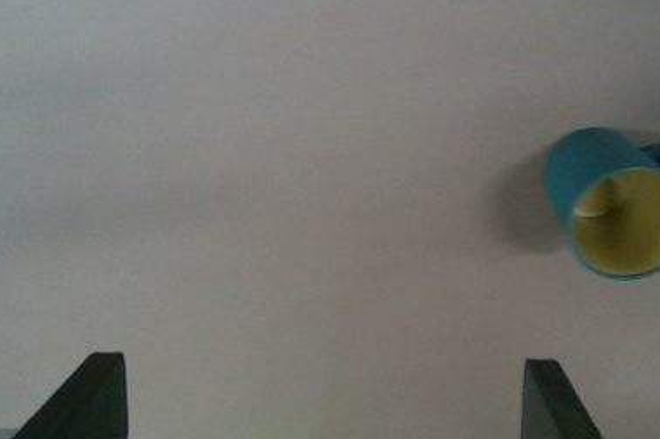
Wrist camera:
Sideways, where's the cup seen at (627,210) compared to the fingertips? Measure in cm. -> Best guess: 20.4 cm to the right.
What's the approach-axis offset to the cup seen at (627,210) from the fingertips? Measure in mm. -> It's 340 mm.
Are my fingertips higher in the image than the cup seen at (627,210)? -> No.
